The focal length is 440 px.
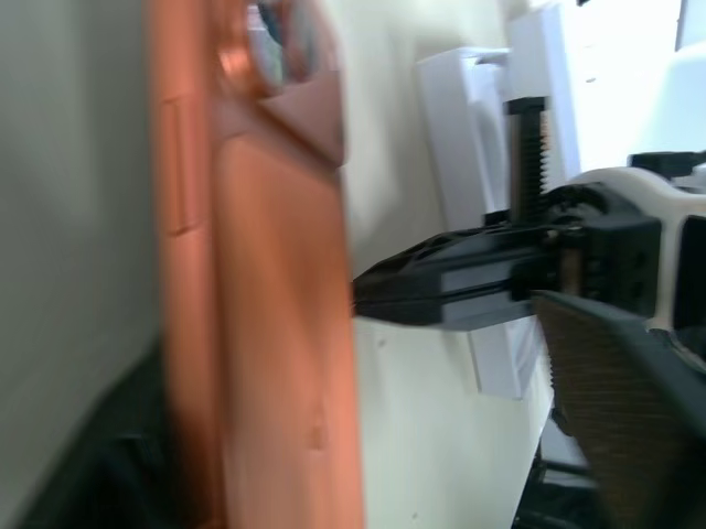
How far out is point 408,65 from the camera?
18.8 centimetres

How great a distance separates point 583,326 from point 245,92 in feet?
0.255

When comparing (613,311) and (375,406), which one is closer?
(613,311)

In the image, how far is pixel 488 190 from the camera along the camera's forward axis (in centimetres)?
23.0

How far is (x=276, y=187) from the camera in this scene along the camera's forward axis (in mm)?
99

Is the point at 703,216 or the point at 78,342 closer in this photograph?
the point at 78,342

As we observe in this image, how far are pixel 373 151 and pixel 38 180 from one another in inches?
4.39

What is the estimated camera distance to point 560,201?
0.534ft

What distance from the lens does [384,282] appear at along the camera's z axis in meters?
0.132

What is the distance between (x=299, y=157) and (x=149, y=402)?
0.068 metres

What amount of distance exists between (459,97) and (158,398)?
0.192 meters

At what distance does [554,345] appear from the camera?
0.091m

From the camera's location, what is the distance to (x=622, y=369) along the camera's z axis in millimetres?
68

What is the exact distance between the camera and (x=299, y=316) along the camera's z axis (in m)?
0.105

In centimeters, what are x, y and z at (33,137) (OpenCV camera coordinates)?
(-5.2, -2.1, 6.9)

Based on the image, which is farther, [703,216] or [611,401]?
[703,216]

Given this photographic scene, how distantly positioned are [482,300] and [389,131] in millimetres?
78

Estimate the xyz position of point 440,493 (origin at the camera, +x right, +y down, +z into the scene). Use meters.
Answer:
(0.039, 0.103, 0.195)

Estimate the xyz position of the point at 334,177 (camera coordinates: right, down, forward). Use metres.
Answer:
(-0.005, -0.026, 0.125)

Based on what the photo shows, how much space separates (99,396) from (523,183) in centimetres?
14.4

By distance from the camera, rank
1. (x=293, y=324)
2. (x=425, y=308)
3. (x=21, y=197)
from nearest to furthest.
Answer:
(x=21, y=197)
(x=293, y=324)
(x=425, y=308)

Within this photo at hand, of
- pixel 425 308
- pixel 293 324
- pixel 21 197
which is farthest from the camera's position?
pixel 425 308

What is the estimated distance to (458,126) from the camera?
8.33 inches
